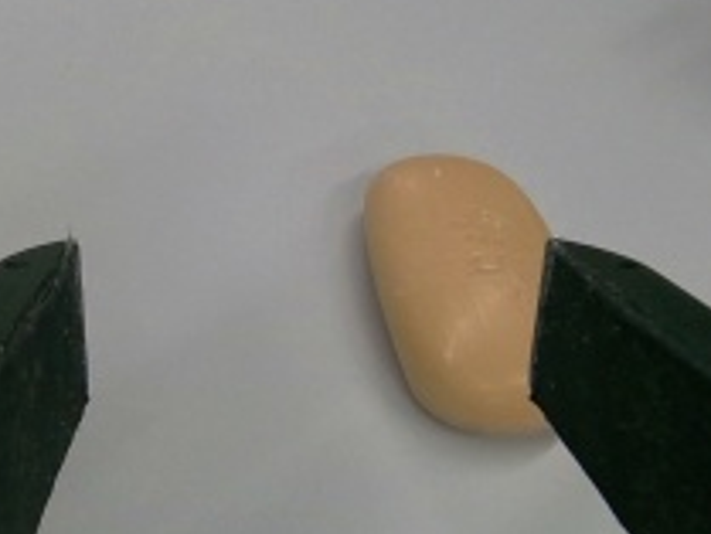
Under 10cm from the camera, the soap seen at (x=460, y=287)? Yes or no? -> no
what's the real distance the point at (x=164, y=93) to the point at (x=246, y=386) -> around 11.7cm
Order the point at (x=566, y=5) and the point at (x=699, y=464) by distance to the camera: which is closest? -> the point at (x=699, y=464)
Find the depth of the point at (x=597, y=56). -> around 33.3cm
